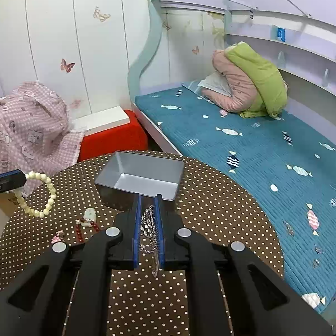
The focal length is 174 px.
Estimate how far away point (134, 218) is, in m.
0.083
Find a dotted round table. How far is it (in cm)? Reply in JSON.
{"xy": [217, 212], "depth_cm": 28.8}
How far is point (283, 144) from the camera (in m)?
0.828
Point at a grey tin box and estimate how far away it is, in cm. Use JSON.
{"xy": [138, 176], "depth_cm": 37.9}
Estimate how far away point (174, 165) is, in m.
0.322
